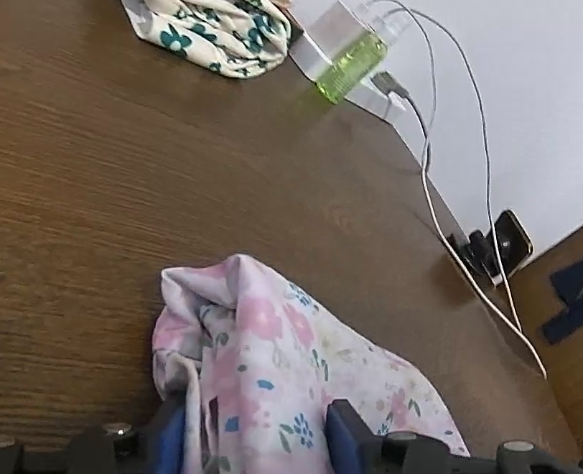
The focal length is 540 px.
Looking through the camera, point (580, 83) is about 92.9cm away.
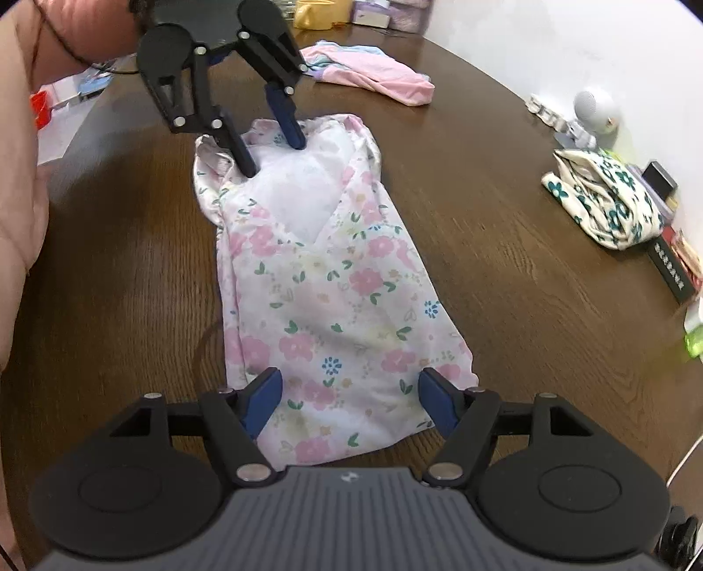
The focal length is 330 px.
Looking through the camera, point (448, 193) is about 28.1cm away.
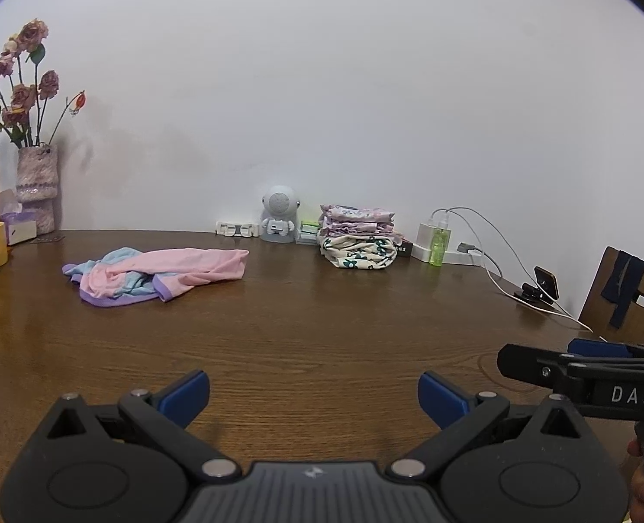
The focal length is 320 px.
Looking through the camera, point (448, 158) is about 83.2cm away.
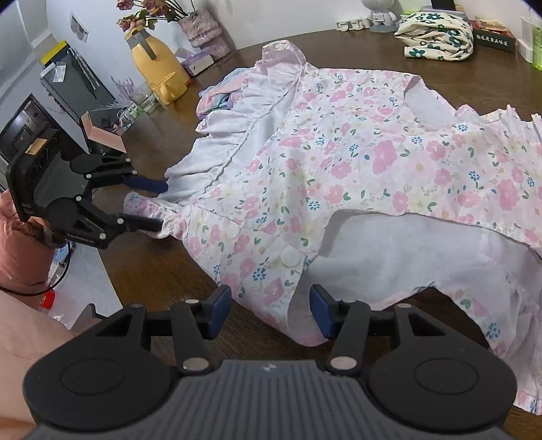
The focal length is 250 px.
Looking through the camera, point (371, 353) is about 13.3cm away.
